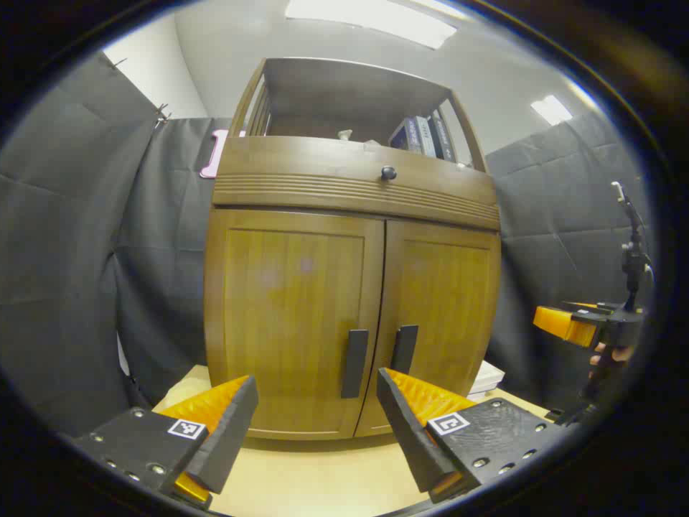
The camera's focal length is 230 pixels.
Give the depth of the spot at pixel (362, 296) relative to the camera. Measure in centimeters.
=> Approximately 38.5 cm.
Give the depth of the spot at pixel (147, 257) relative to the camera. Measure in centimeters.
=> Approximately 67.8 cm.
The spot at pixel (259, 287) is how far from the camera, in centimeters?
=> Approximately 35.0 cm.
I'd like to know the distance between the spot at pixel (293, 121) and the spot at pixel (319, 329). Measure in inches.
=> Approximately 35.4 in.
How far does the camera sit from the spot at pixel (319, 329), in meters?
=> Approximately 0.368 m.
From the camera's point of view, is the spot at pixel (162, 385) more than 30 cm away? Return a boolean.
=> True
